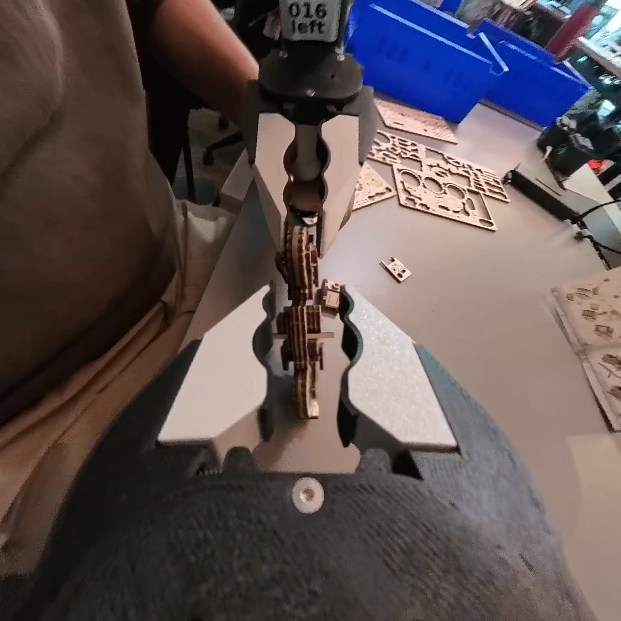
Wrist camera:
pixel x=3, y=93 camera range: 12.7 cm.
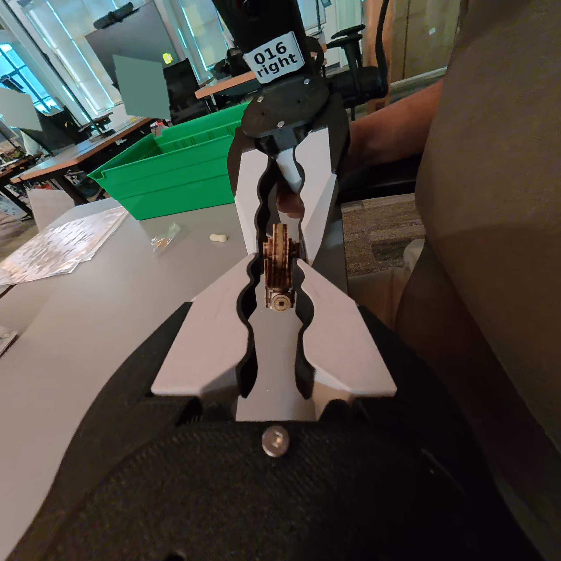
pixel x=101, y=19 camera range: 398.9 cm.
